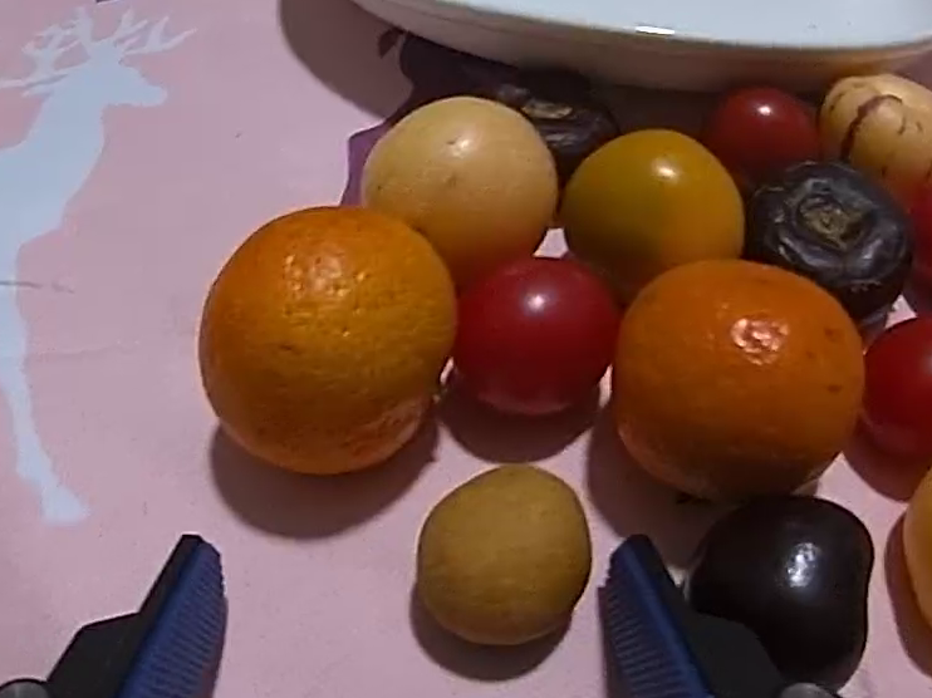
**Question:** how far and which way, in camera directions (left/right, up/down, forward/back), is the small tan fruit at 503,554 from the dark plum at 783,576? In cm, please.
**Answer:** 4.0 left / 0.3 up / 0.9 forward

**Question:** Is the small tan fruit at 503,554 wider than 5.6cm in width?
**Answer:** No

